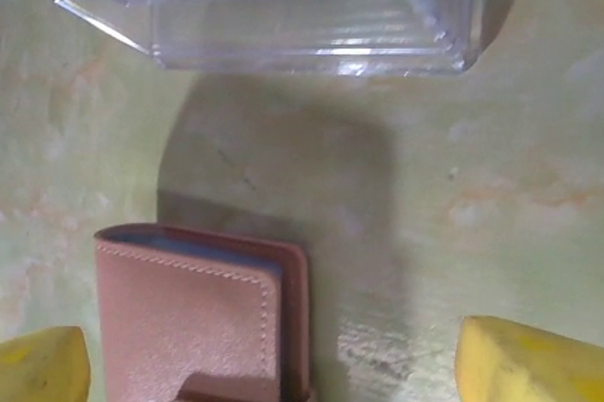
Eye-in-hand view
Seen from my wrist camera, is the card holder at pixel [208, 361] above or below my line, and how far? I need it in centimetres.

down by 5.4

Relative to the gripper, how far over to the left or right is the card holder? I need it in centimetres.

left by 1.7

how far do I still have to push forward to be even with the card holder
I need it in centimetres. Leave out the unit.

4.8

